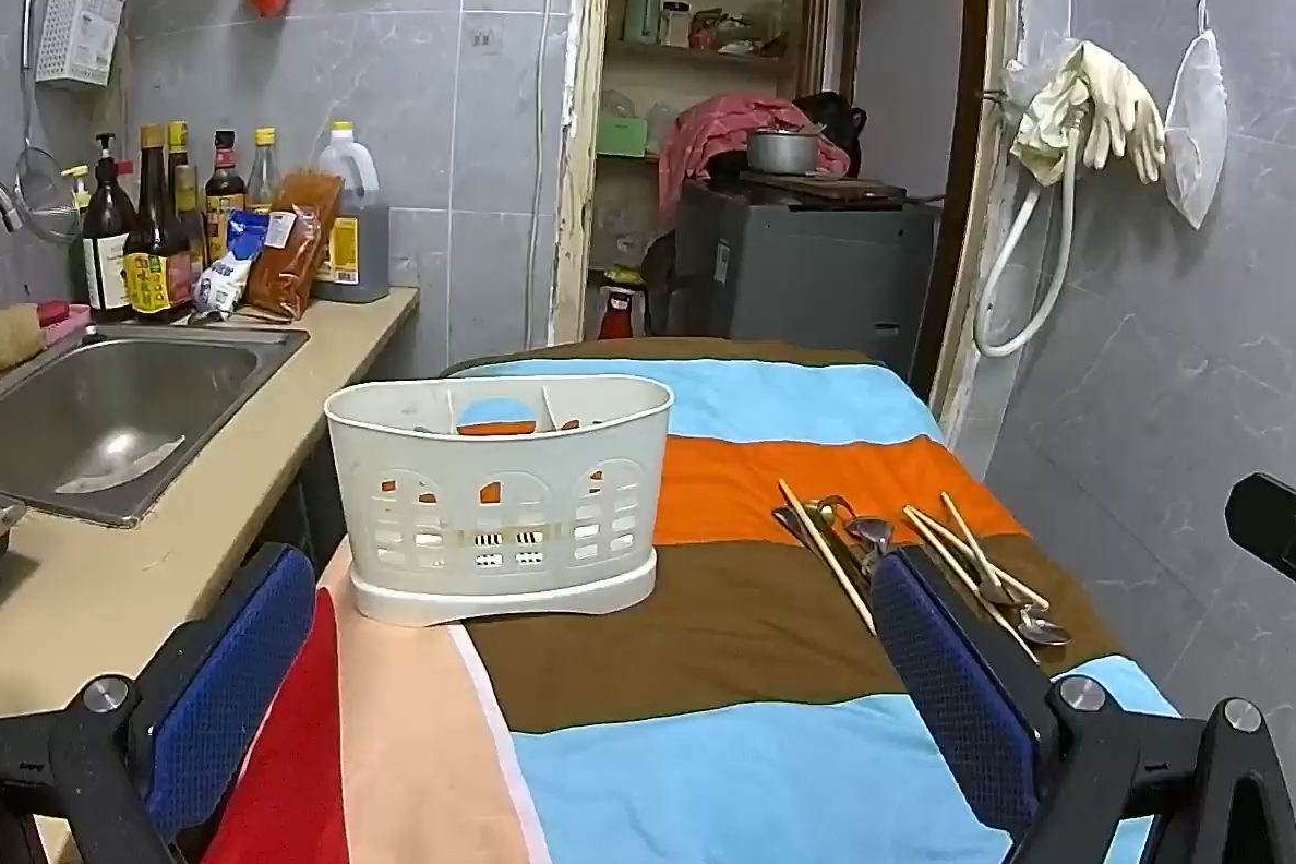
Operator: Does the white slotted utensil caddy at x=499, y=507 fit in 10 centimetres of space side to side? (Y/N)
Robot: N
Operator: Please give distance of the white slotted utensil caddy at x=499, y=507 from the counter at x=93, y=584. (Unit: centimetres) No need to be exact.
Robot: around 28 centimetres
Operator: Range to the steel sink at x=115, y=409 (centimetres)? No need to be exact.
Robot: around 72 centimetres
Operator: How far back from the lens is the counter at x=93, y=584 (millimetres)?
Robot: around 323 millimetres
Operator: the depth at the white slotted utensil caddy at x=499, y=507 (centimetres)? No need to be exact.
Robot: around 34 centimetres
